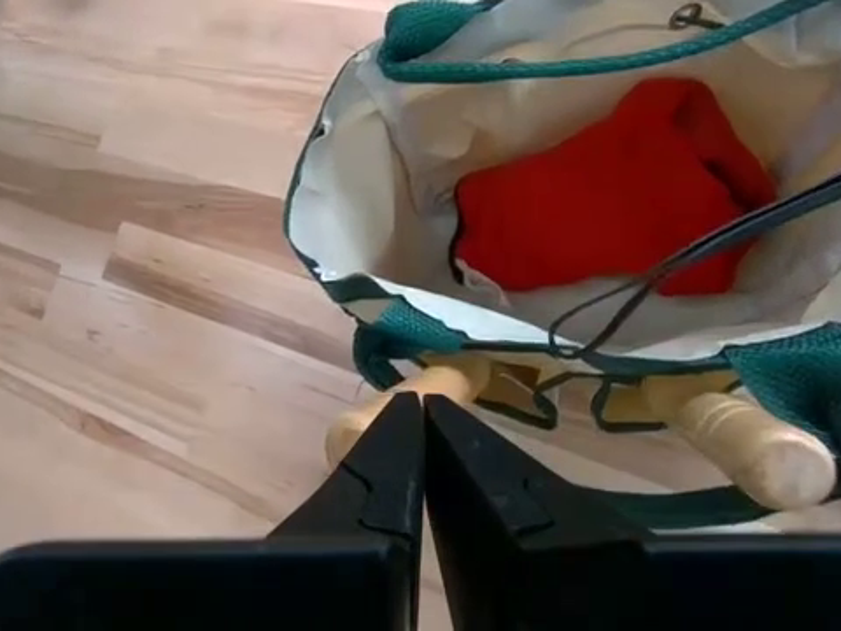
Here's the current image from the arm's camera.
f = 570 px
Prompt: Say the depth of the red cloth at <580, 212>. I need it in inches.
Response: 10.6 in

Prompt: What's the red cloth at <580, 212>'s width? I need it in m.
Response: 0.070 m

